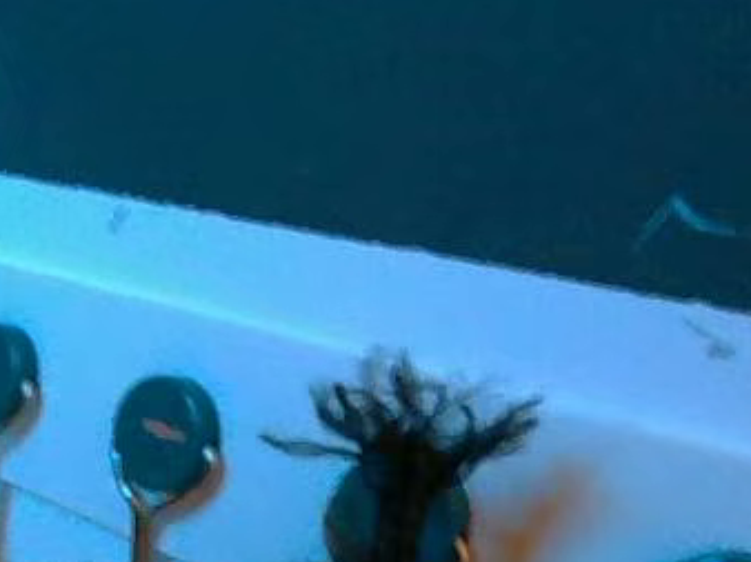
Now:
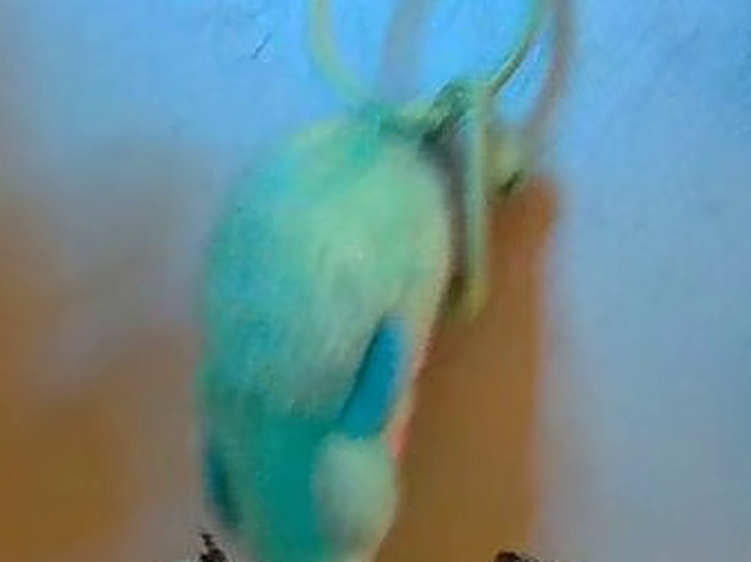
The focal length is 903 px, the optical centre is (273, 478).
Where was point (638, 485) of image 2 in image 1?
out of view
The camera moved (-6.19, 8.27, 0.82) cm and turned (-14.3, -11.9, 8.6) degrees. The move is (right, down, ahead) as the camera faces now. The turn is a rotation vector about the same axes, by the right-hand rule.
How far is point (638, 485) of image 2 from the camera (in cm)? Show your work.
Match in image 1: out of view, so can't triangulate
Depth by eye ≈ 14.8 cm
